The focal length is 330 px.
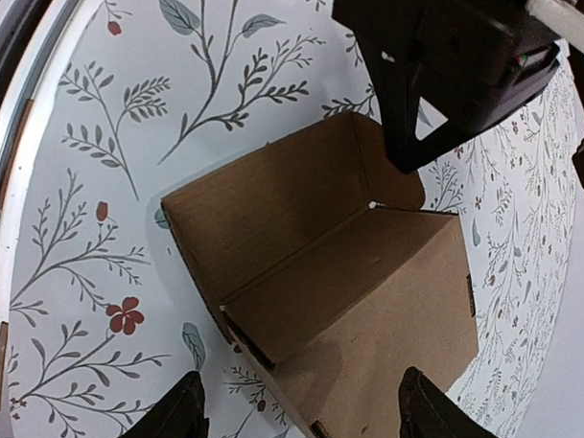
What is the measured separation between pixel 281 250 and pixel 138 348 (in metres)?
0.086

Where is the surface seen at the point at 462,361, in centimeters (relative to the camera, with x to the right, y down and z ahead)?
(9.6, 8.1, 15.5)

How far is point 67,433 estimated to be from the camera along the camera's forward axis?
0.117 m

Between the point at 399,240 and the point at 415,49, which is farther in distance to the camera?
the point at 399,240

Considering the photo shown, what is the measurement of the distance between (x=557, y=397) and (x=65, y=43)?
0.757 metres

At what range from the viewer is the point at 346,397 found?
115mm

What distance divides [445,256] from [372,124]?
0.246 feet

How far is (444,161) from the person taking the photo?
23.4 cm

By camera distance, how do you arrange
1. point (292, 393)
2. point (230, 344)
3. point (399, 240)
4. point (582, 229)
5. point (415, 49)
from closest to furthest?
point (415, 49)
point (292, 393)
point (399, 240)
point (230, 344)
point (582, 229)

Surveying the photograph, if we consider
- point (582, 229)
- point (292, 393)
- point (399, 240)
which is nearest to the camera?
point (292, 393)

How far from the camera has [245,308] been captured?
13.7 cm

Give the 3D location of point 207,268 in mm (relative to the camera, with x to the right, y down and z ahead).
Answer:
(-38, 23, 144)

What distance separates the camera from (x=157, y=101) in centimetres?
13.7

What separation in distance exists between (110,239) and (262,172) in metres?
0.077

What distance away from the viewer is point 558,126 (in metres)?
0.396

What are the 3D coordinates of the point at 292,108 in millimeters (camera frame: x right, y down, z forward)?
(0, -59, 170)

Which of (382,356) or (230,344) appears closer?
(382,356)

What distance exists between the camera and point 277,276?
152 mm

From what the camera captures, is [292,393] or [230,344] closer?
[292,393]

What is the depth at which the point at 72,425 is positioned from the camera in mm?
119

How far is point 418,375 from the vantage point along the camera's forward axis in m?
0.082

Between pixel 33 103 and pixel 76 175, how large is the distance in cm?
4.1

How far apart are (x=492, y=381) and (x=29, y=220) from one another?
0.462m
